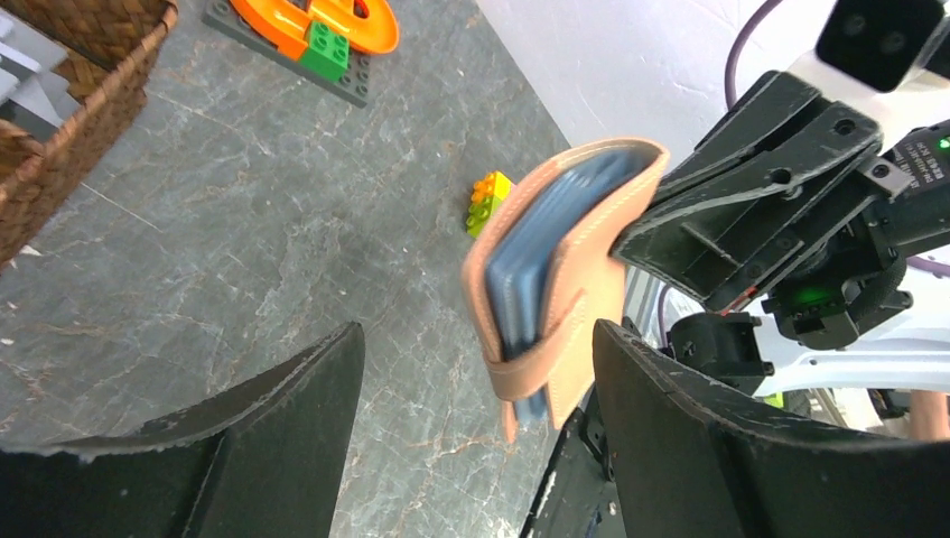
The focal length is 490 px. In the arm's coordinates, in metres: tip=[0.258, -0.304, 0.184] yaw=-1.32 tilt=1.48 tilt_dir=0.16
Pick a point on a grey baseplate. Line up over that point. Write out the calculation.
Grey baseplate: at (357, 83)
Going straight down, the gripper lands at: (476, 330)
Error right in the picture ≈ 0.009 m, after correcting for the viewing angle (in raw pixels, the point is left of the landing spot)
Error up in the picture ≈ 0.283 m
Picture right, in the arm's axes = (cos(yaw), sin(yaw)) = (cos(-1.32), sin(-1.32)) = (0.248, -0.969)
Picture up, in the arm's axes = (-sin(yaw), cos(yaw)) = (0.969, 0.248)
Move = error right × picture right + error up × picture up = 0.009 × (0.248, -0.969) + 0.283 × (0.969, 0.248) = (0.276, 0.061) m
New position = tip + move = (0.258, -0.304) + (0.276, 0.061) = (0.534, -0.243) m
Distance to move = √(0.276² + 0.061²) = 0.283 m
Lined up before moving (within 0.02 m)? 0.283 ≥ 0.02, so no
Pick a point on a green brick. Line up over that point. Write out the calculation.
Green brick: at (325, 58)
Going straight down, the gripper lands at: (476, 330)
Error right in the picture ≈ -0.025 m
Error up in the picture ≈ 0.264 m
Picture right, in the arm's axes = (cos(yaw), sin(yaw)) = (cos(-1.32), sin(-1.32)) = (0.248, -0.969)
Picture up, in the arm's axes = (-sin(yaw), cos(yaw)) = (0.969, 0.248)
Move = error right × picture right + error up × picture up = -0.025 × (0.248, -0.969) + 0.264 × (0.969, 0.248) = (0.250, 0.090) m
New position = tip + move = (0.258, -0.304) + (0.250, 0.090) = (0.508, -0.214) m
Distance to move = √(0.250² + 0.090²) = 0.266 m
Lined up before moving (within 0.02 m)? 0.266 ≥ 0.02, so no
